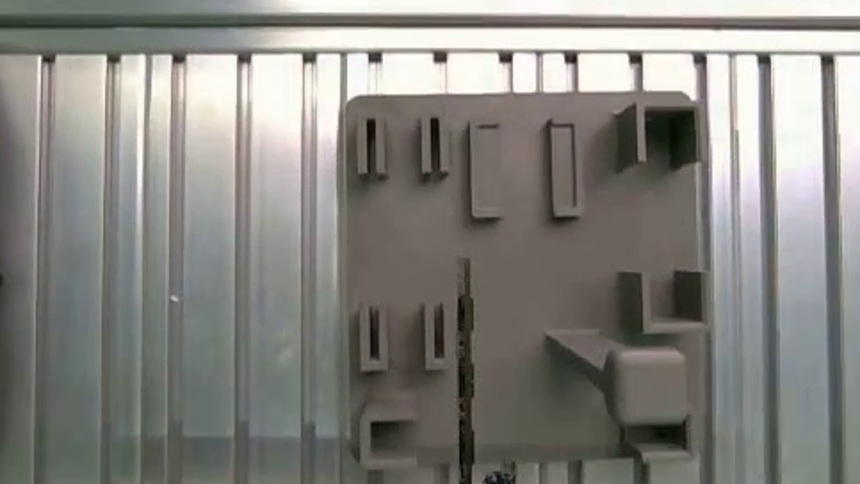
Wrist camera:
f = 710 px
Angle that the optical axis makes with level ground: 88 degrees
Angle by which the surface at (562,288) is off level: 0 degrees
